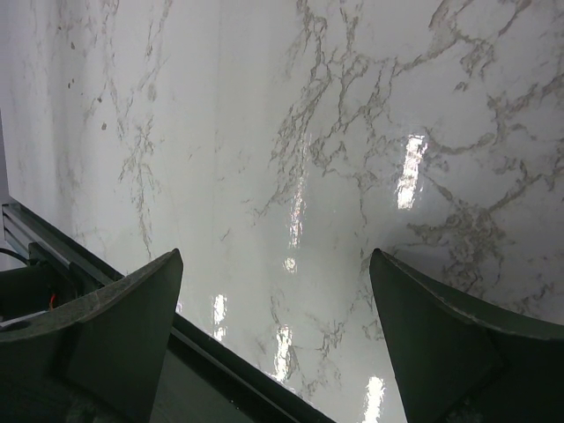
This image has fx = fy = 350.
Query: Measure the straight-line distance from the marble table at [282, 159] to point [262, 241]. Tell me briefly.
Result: Somewhere around 5 centimeters.
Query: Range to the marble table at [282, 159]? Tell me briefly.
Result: Close to 18 centimeters.
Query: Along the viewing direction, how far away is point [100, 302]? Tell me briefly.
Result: Around 9 centimeters.
